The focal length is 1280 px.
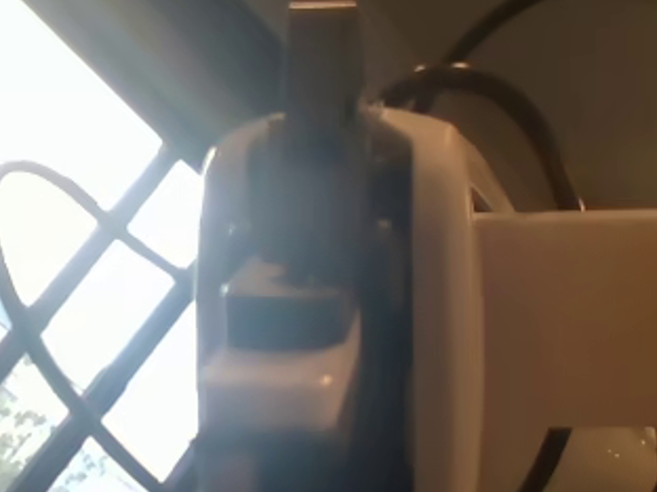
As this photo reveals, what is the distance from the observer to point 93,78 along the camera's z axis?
311.3 cm

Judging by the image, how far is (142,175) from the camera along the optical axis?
3.179 metres

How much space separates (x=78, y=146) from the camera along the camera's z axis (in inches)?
121.44

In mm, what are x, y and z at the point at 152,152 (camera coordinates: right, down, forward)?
(-439, -233, 3220)

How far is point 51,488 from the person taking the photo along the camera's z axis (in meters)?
3.021

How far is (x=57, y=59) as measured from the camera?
10.005ft

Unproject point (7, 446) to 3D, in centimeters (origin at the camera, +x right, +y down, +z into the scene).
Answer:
(-75.8, 47.4, 299.4)

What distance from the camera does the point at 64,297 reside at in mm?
3103

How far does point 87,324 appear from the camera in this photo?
3.163m

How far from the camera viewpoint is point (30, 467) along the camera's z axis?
117.63 inches

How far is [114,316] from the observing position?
3.200 metres

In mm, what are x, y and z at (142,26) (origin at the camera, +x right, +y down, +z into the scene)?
(-421, -495, 2939)

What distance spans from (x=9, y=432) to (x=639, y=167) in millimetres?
1566
